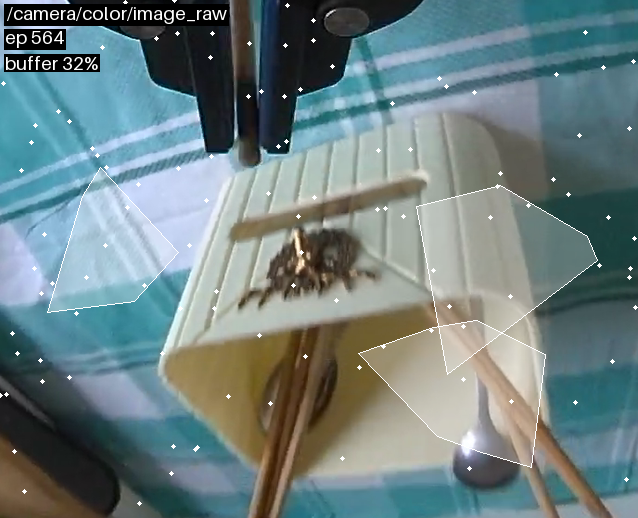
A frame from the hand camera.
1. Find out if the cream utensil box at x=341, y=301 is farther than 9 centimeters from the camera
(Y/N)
Y
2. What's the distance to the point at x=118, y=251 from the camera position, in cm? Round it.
37 centimeters
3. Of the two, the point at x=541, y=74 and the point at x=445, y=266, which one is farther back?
The point at x=541, y=74
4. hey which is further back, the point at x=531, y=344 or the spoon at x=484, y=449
The spoon at x=484, y=449
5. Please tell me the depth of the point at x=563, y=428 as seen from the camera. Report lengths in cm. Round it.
46 centimeters
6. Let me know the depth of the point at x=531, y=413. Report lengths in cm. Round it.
24 centimeters
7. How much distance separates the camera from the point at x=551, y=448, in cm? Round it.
24 centimeters
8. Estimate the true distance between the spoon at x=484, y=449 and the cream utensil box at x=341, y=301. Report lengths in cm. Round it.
12 centimeters
